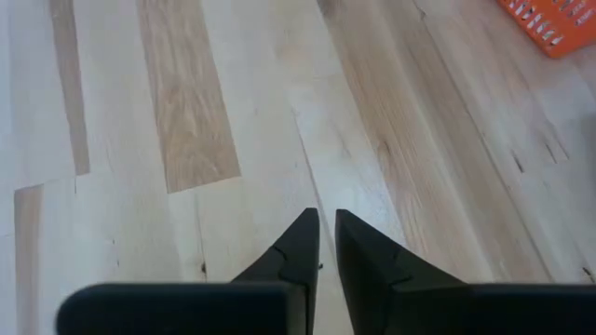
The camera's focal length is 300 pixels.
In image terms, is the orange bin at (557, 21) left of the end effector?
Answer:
No.
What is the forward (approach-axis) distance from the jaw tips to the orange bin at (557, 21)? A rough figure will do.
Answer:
It's 5 in.
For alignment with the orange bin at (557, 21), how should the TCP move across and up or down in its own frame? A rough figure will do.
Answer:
You'd move 7 in to the right and 3 in up.
